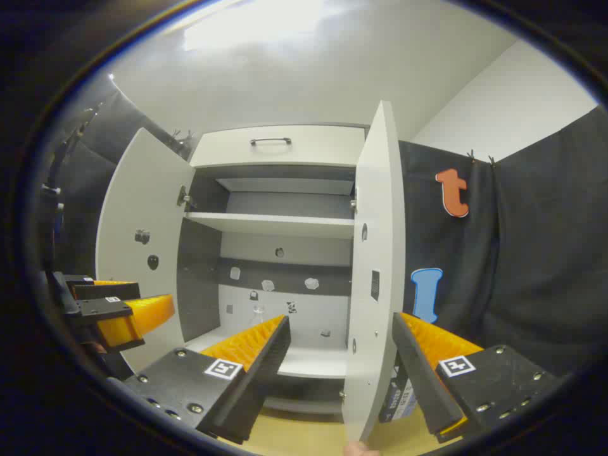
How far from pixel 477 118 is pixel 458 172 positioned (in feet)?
3.11

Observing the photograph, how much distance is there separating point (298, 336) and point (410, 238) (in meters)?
0.64

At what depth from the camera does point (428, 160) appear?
81.6cm

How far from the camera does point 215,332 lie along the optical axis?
2.171 ft

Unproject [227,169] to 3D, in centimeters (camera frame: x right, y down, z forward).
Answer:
(-24.4, -20.4, 58.2)

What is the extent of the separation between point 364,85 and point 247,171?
182.3 centimetres

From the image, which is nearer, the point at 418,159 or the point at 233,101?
the point at 418,159

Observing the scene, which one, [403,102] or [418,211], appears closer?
[418,211]

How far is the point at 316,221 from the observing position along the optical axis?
0.46m

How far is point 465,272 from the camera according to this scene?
2.122 ft

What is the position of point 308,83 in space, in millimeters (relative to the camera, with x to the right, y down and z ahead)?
(-39, -1611, 1536)

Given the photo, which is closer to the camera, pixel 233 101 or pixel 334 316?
pixel 334 316

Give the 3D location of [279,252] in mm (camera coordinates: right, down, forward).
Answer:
(-99, 109, 801)

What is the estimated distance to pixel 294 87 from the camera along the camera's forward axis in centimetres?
158.7

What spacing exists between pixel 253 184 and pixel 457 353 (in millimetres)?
777

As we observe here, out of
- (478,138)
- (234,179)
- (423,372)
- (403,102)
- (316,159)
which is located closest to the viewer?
(423,372)

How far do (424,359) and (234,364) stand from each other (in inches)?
3.65

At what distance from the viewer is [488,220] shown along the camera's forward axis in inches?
26.09

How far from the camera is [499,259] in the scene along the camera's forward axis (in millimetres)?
609

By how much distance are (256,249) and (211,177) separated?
0.36 meters

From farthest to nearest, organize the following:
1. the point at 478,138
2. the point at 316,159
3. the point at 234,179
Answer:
the point at 478,138
the point at 234,179
the point at 316,159

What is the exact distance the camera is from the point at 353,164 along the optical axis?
49.9 centimetres

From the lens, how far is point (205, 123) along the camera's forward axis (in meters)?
2.10
